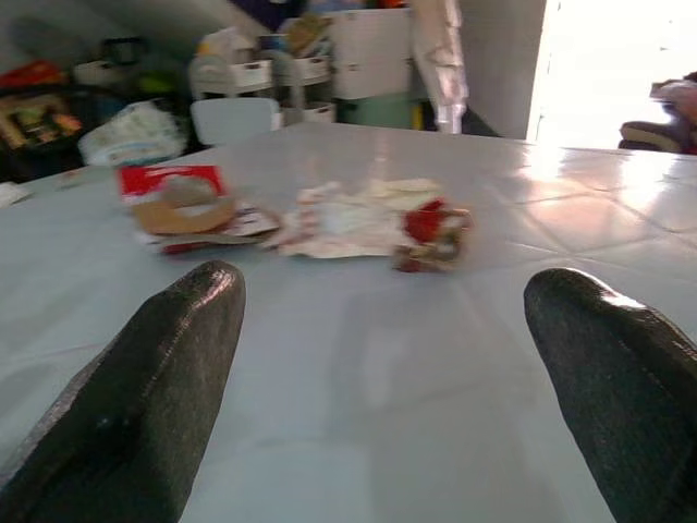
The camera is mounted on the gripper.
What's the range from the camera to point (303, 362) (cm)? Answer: Approximately 26.0 cm.
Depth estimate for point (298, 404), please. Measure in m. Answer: 0.230 m, roughly.
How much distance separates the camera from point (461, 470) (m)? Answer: It's roughly 0.191 m from the lens.
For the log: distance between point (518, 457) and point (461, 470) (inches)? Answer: Straight line: 1.1 in.
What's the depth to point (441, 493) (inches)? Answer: Somewhere near 7.2 in.
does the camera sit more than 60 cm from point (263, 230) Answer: no
